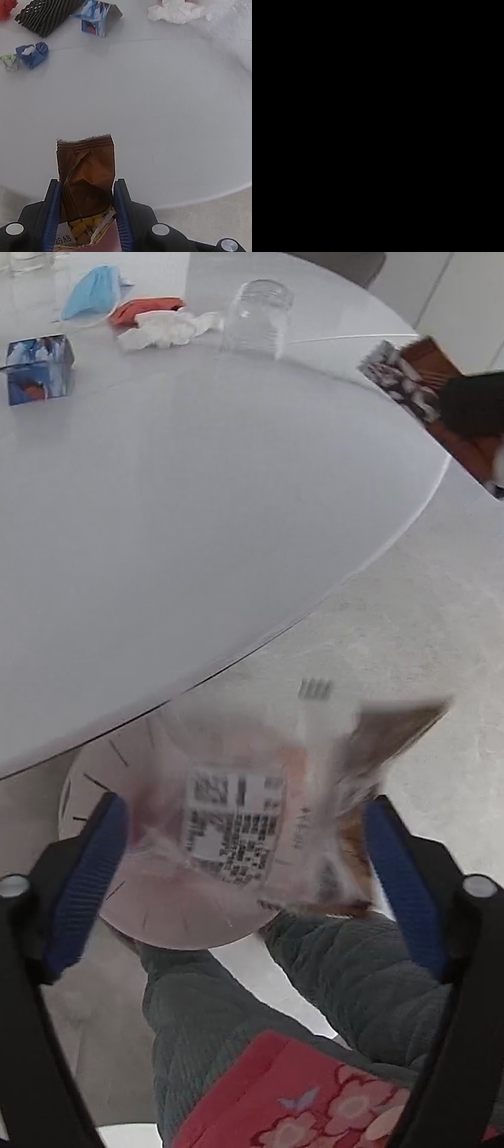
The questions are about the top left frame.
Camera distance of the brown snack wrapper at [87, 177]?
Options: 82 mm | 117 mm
117 mm
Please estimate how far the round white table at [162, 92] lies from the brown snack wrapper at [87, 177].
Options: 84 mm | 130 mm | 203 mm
203 mm
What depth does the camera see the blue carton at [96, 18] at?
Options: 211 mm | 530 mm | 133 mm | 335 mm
335 mm
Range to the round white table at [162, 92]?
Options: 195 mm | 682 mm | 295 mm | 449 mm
295 mm
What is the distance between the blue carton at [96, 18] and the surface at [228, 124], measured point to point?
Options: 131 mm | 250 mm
250 mm
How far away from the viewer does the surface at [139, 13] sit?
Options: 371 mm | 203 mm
371 mm
